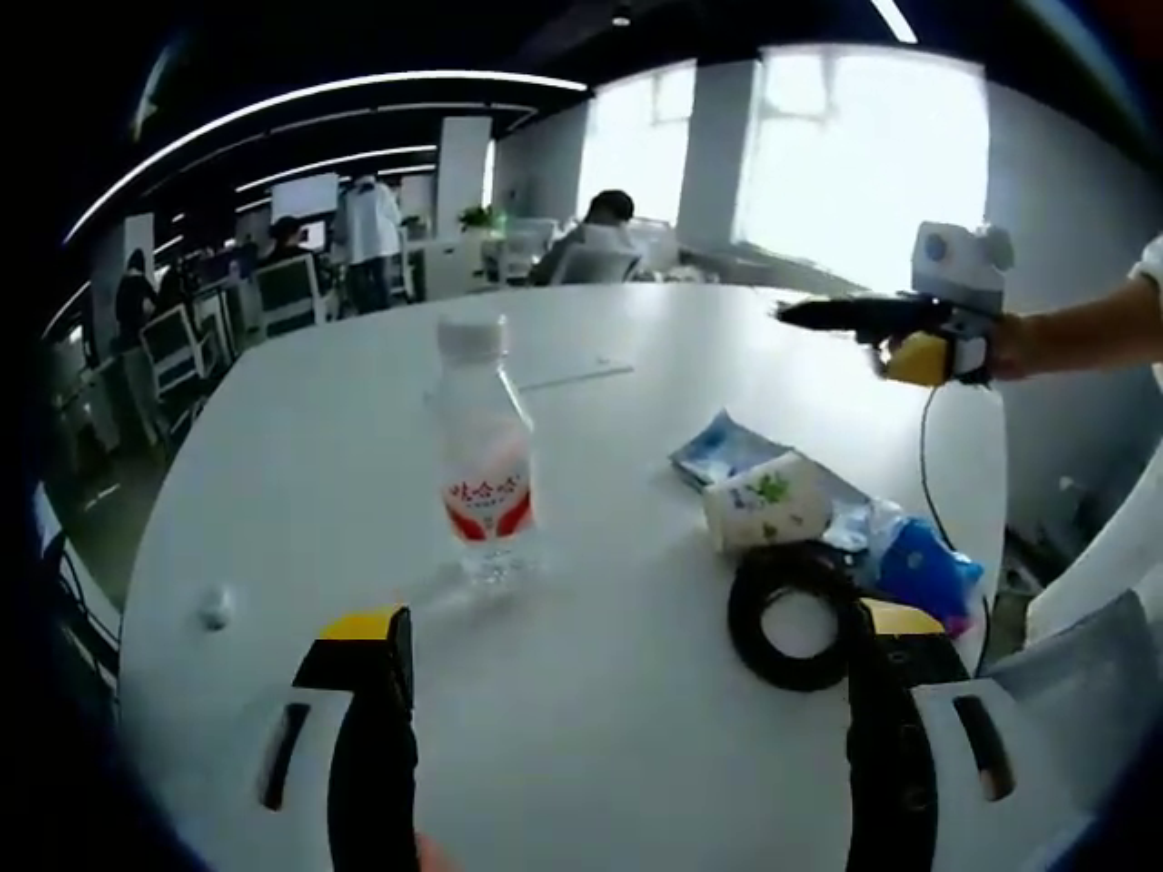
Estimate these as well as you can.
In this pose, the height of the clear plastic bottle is 6.8 inches.
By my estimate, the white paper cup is 10.0 inches from the camera.
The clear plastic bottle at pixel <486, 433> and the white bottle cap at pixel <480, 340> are 1.7 inches apart.
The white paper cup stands 3.0 inches high.
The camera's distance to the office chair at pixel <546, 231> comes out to 109.3 inches.
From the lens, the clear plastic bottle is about 6.6 inches away.
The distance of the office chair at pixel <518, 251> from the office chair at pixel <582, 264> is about 67.7 inches.
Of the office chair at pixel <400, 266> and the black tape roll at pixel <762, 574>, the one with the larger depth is the office chair.
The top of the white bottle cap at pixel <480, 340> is 7.0 inches above the tabletop.
